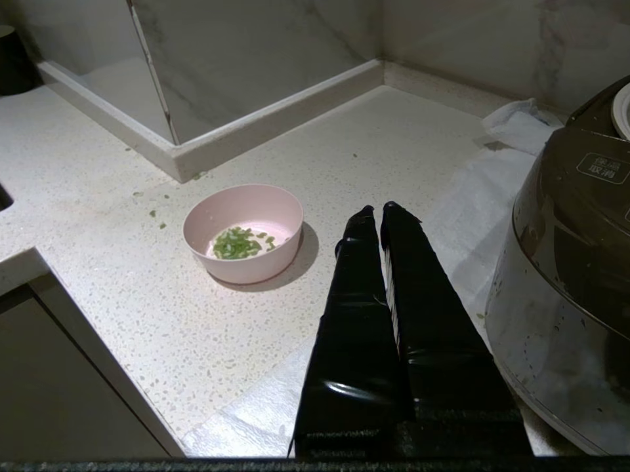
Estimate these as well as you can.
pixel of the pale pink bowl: column 245, row 233
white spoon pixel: Not found.
